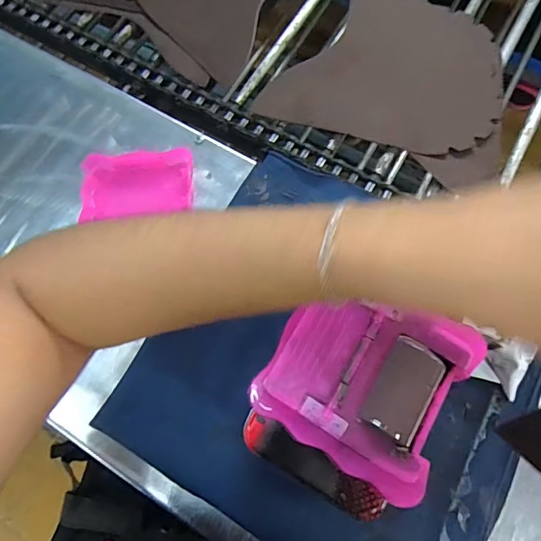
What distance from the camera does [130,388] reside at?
0.395m

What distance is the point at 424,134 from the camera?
46.8 cm

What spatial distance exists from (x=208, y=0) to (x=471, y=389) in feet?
1.654

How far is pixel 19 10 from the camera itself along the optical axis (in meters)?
0.521

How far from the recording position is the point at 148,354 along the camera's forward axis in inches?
15.81

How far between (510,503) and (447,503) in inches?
1.92

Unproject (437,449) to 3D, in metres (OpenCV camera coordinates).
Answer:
(0.133, 0.140, 0.382)

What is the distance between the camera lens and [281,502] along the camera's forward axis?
37.4cm

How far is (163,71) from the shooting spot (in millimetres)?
495

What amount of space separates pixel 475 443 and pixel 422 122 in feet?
1.011

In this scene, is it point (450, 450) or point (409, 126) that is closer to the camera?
point (450, 450)

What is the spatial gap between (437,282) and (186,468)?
309 millimetres

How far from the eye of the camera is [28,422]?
22.0 centimetres

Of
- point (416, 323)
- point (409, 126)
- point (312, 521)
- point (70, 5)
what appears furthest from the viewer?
point (70, 5)

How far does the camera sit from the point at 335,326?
0.906ft

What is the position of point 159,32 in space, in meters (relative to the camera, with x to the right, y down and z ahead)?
(-0.132, -0.284, 0.504)

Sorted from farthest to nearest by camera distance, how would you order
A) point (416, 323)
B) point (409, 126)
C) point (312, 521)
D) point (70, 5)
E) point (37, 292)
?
point (70, 5) → point (409, 126) → point (312, 521) → point (416, 323) → point (37, 292)

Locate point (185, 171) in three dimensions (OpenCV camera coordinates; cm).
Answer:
(-8.4, -10.0, 43.5)

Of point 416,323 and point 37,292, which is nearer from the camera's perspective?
point 37,292

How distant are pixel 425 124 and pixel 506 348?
0.243m

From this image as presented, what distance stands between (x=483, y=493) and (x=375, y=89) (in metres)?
0.390

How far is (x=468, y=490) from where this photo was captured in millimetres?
375

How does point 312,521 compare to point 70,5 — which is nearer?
point 312,521
